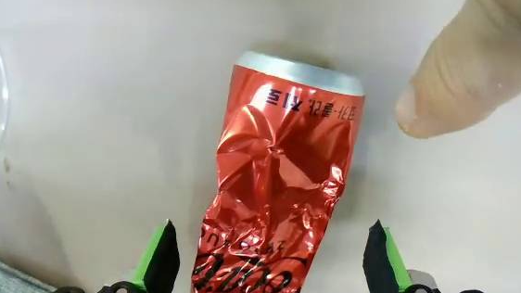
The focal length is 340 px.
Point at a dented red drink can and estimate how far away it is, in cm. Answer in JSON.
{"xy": [288, 139], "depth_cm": 11.6}
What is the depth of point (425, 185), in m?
0.17
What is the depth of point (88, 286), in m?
0.19
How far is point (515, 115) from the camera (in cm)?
15.2
